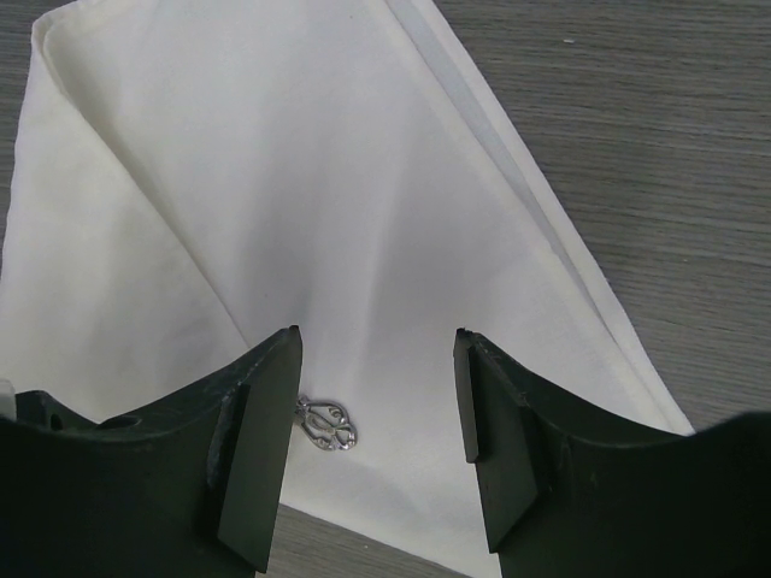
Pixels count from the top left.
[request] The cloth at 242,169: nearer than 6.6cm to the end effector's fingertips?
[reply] no
